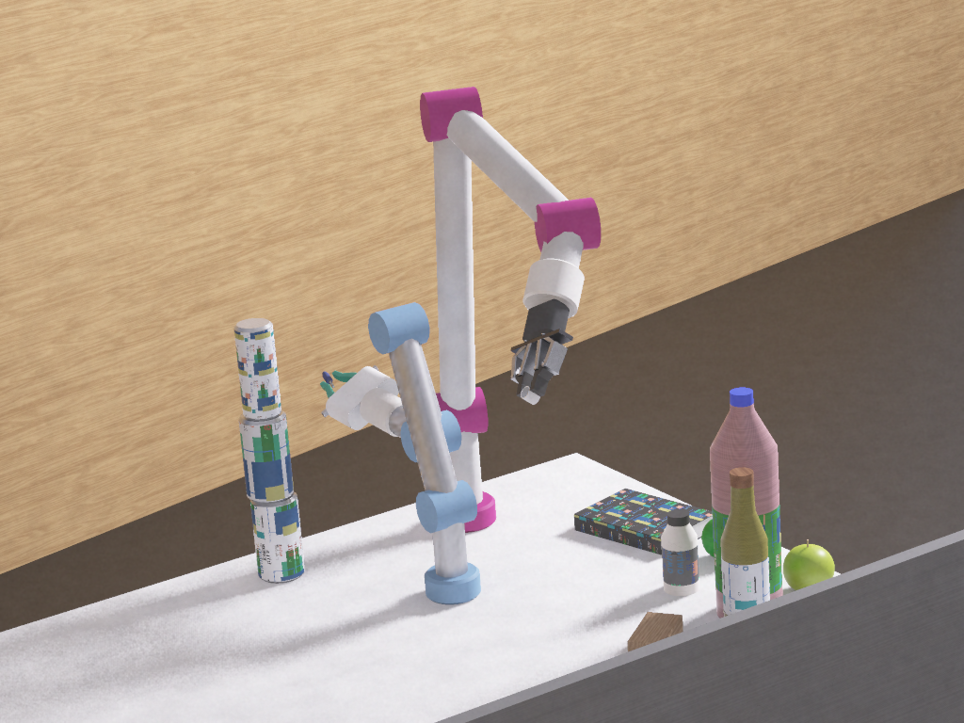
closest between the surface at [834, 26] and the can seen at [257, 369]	can seen at [257, 369]
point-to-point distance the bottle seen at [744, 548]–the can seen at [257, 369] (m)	0.72
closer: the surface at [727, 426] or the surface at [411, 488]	surface at [727, 426]
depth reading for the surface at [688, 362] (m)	6.98
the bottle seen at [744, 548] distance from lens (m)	3.19
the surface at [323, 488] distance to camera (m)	6.29
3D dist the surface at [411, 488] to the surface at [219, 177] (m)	0.90
